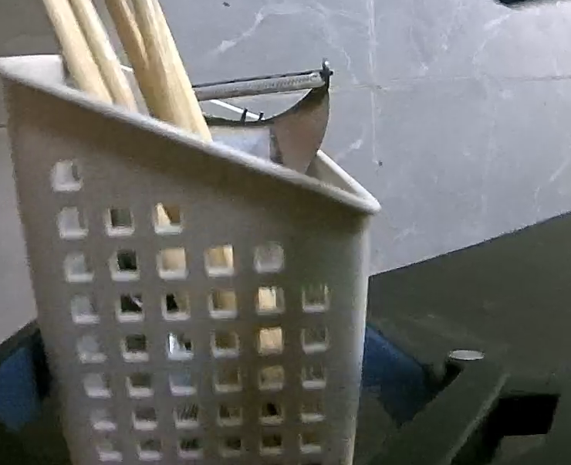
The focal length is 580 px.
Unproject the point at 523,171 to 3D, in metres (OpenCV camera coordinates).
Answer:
(0.233, -0.055, 0.525)

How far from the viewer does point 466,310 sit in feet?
1.243

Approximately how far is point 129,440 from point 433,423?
66 mm

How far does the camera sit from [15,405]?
9.8 cm

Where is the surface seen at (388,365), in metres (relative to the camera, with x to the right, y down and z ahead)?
(0.021, 0.027, 0.115)

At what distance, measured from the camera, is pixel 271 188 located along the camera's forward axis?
0.332 ft

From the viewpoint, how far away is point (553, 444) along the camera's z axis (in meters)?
0.070

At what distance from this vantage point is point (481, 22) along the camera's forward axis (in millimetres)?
458

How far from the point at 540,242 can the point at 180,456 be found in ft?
1.518

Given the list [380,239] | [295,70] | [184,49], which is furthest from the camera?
[380,239]

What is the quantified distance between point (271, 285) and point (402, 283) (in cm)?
33.2

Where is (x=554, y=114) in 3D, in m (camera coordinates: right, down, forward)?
(0.278, -0.113, 0.536)

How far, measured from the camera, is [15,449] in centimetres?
6.8

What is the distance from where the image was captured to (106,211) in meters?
0.099

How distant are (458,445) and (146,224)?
6.4cm

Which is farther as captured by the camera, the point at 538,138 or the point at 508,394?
the point at 538,138

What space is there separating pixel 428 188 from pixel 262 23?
0.644 ft

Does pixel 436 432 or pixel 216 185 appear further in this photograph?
pixel 216 185

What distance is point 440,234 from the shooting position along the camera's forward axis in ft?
1.592

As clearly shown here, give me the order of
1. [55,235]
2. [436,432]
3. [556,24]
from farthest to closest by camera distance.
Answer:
[556,24] > [55,235] > [436,432]

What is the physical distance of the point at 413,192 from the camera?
0.457m

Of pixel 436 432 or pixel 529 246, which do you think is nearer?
pixel 436 432

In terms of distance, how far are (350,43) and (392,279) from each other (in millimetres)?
177
